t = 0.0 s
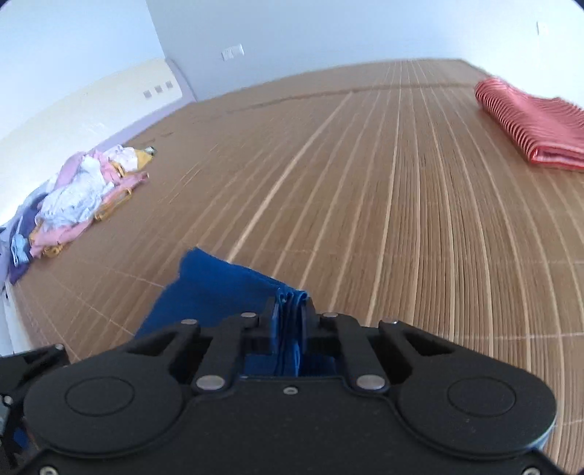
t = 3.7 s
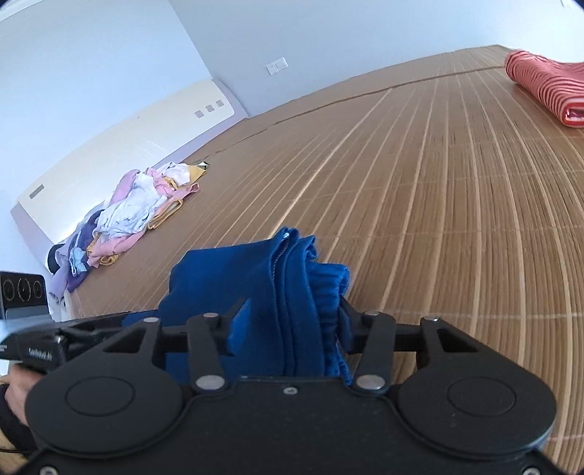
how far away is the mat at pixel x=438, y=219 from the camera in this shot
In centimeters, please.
17.9 centimeters
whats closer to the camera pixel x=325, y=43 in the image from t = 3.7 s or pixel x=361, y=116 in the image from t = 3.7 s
Pixel x=361, y=116 in the image from t = 3.7 s
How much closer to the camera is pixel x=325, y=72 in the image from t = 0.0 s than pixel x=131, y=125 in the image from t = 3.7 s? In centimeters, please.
33.2 centimeters
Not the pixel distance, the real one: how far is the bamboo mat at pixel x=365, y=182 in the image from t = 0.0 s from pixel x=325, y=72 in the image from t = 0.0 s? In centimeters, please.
112.4 centimeters
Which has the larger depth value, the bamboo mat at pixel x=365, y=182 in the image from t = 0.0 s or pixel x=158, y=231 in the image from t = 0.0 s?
Pixel x=158, y=231 in the image from t = 0.0 s
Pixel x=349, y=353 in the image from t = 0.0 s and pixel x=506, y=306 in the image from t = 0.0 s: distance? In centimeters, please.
14.6 centimeters
